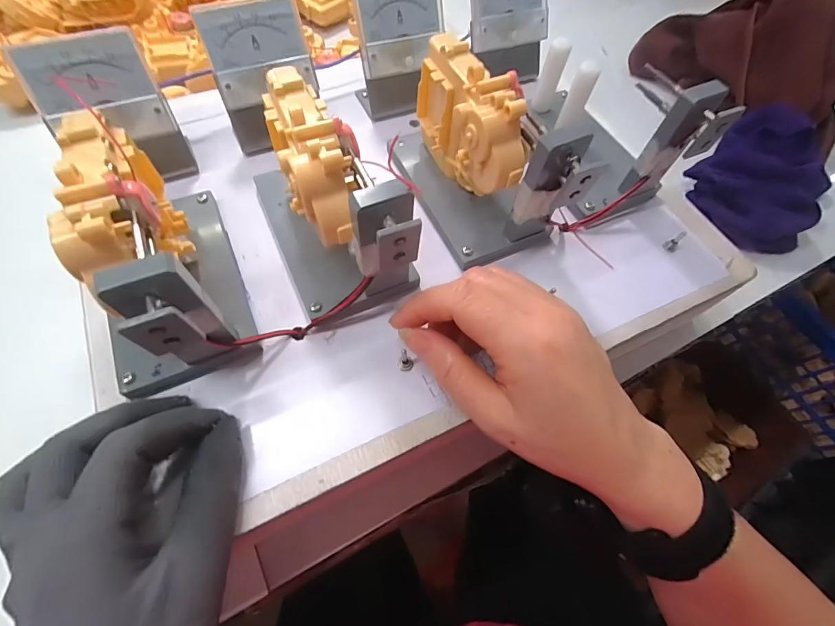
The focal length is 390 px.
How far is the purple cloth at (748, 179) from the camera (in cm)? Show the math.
Edge pixels: (712, 223), (813, 122)
Real size: about 13.3 cm
Apparent size = sqrt((813 - 712)^2 + (223 - 122)^2) = 143 px
Depth = focal length * real size / apparent size = 390 * 13.3 / 143 = 36.3 cm
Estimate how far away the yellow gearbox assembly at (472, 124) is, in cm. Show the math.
Edge pixels: (467, 43), (467, 191)
Real size: about 8.9 cm
Apparent size = 191 - 43 = 148 px
Depth = focal length * real size / apparent size = 390 * 8.9 / 148 = 23.5 cm
